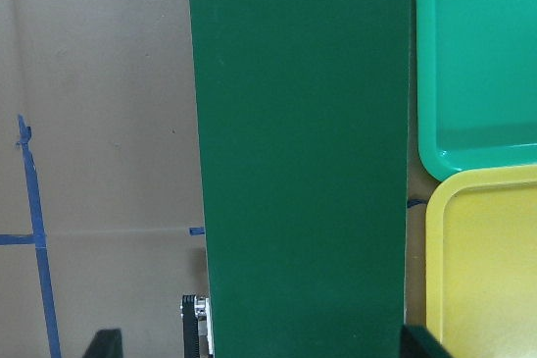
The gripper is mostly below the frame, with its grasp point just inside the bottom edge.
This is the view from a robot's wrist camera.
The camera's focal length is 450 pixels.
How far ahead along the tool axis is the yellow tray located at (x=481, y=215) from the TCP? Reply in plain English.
Around 9.4 inches to go.
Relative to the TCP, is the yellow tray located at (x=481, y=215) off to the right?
yes
